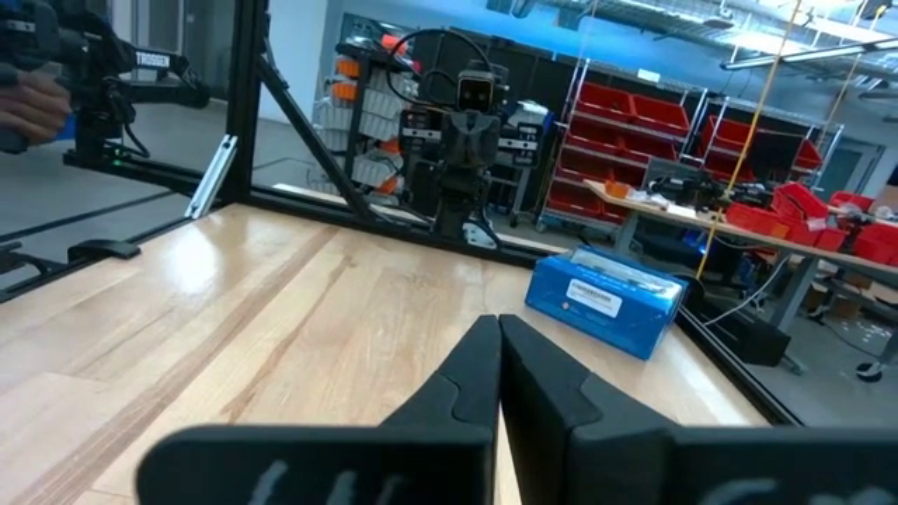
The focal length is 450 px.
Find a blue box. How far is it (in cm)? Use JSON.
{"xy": [606, 295], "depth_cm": 54.0}
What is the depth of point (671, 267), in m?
2.991
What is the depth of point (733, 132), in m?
3.651
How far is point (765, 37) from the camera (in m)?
4.116
